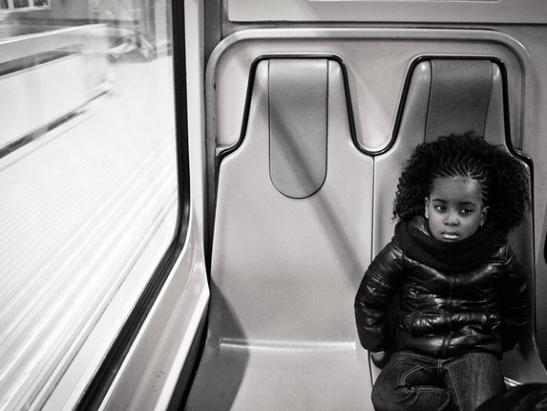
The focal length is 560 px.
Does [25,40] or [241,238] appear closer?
[241,238]

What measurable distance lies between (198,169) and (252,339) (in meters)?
0.67

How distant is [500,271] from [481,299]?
104mm

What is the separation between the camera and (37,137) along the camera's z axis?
159 inches

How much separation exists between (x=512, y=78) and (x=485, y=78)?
12cm

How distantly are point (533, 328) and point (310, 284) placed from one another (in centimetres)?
79

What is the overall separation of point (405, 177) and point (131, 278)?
106cm

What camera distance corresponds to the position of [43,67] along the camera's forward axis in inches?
142

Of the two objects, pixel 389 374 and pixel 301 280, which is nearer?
pixel 389 374

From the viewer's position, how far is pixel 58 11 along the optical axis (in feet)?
7.63

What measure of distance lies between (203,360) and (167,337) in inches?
11.6

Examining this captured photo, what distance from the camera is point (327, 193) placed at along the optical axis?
6.56 ft

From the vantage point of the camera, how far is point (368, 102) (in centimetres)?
200

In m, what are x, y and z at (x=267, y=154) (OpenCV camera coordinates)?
(-0.02, -0.18, 1.99)

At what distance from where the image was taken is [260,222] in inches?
79.8

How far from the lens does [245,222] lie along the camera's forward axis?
2032 mm

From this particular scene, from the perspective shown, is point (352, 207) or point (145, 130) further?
point (145, 130)

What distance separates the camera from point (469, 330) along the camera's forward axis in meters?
1.70

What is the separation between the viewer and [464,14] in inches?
74.7

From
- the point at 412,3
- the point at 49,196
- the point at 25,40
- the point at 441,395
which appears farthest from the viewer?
the point at 49,196

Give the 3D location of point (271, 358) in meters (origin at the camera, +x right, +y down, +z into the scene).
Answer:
(-0.01, 0.55, 2.01)

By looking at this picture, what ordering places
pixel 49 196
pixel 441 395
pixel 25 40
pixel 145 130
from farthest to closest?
1. pixel 145 130
2. pixel 49 196
3. pixel 25 40
4. pixel 441 395

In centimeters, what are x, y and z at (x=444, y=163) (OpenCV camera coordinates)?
(52, -13, 167)
